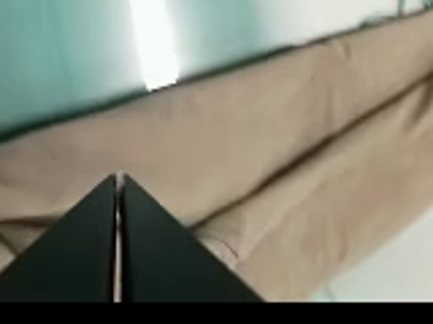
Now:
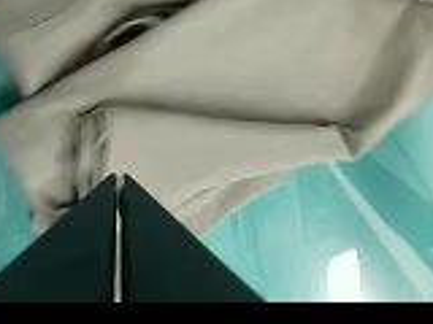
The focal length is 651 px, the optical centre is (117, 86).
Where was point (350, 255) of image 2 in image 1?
out of view
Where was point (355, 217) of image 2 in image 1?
out of view
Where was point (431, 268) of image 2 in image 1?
out of view
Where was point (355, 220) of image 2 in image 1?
out of view
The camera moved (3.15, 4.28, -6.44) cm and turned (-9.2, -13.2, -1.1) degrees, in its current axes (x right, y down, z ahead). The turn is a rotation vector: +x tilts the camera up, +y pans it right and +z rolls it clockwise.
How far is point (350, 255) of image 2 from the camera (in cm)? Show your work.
Same point in image 1: out of view, so can't triangulate
Depth ≈ 50.3 cm
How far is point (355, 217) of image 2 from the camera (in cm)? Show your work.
Same point in image 1: out of view, so can't triangulate
Depth ≈ 49.6 cm
